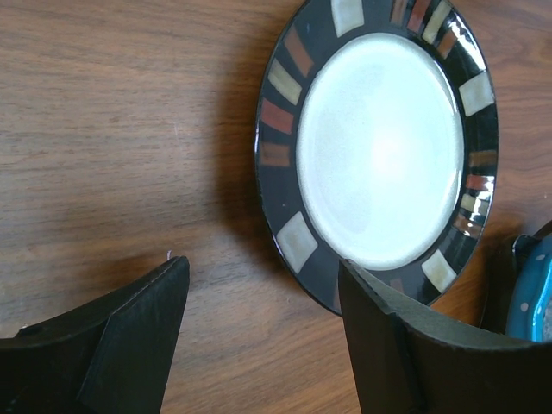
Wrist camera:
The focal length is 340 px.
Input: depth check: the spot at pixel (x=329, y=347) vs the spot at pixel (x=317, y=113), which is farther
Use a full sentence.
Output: Between the spot at pixel (x=329, y=347) and the spot at pixel (x=317, y=113), the object deeper in the scene is the spot at pixel (x=329, y=347).
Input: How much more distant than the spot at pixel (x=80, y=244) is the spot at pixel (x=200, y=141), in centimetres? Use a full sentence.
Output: The depth offset of the spot at pixel (x=200, y=141) relative to the spot at pixel (x=80, y=244) is 2.6 cm.
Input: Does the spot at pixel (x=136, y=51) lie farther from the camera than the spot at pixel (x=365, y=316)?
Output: Yes.
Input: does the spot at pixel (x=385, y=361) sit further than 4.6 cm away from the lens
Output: Yes.
